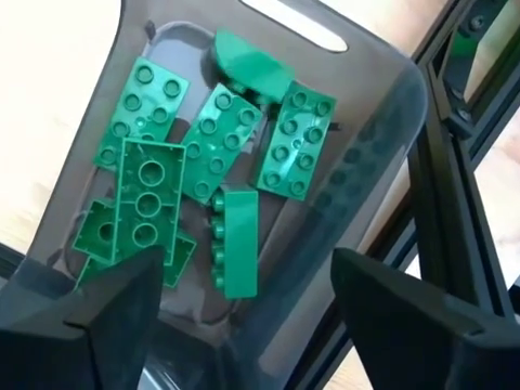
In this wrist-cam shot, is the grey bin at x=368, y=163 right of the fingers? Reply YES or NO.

YES

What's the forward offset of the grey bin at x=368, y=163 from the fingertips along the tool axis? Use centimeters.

11

